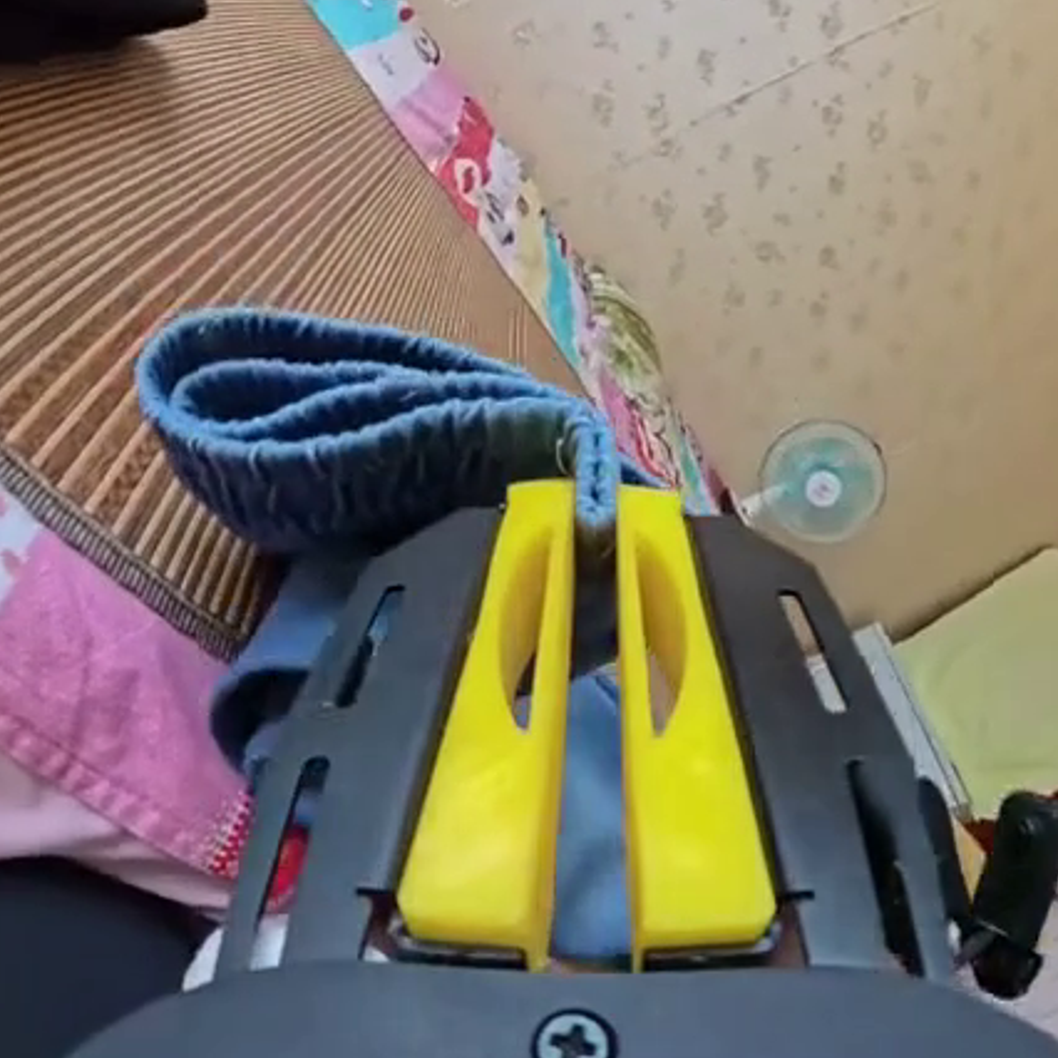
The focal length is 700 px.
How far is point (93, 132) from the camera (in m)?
0.305
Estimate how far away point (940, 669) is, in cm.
241.0
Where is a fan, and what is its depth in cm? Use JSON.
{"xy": [823, 480], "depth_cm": 180.8}
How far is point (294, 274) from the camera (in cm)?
46.1
